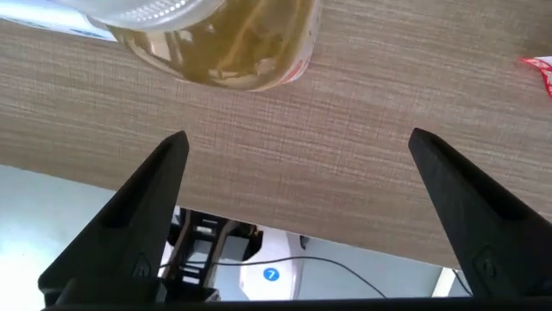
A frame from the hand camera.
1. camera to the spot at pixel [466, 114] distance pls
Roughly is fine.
20 centimetres
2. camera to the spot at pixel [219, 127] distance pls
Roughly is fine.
22 centimetres
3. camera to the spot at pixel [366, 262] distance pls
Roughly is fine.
104 centimetres
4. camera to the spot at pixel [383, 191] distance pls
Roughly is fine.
22 centimetres
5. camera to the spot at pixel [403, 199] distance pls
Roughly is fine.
22 centimetres
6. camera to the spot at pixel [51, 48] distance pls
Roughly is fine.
23 centimetres
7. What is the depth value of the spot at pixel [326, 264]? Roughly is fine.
107 centimetres
